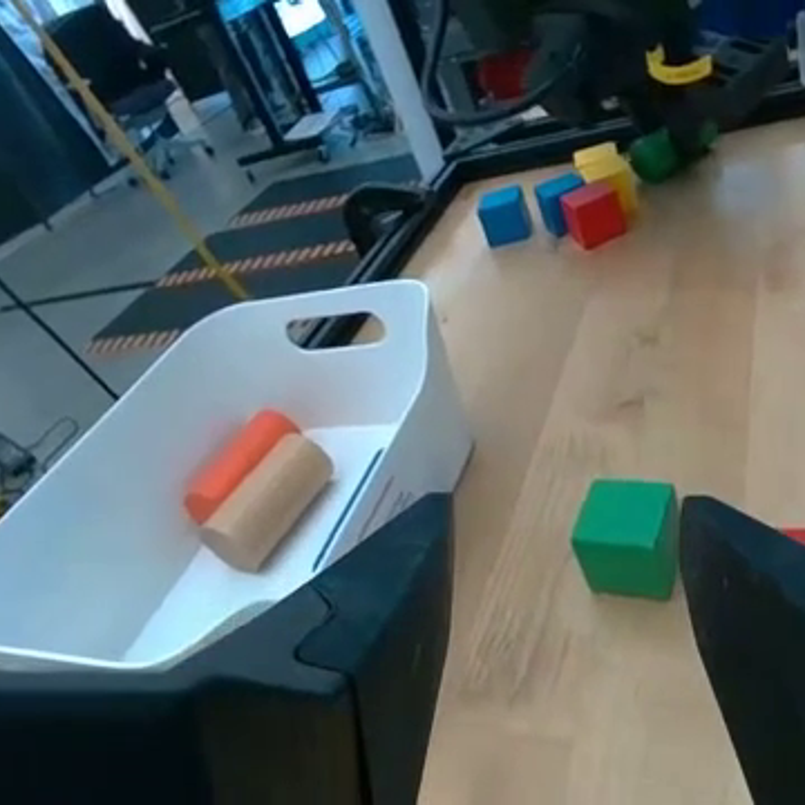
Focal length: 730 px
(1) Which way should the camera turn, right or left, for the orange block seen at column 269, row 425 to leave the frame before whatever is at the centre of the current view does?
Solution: Right
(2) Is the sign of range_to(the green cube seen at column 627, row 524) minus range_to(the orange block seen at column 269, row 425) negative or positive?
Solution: Negative
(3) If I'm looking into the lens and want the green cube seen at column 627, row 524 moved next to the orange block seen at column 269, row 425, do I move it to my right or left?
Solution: Right
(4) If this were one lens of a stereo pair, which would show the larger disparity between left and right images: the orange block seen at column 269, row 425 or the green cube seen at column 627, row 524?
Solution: The green cube
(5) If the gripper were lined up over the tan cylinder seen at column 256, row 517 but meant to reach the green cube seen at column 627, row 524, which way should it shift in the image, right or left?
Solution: Right
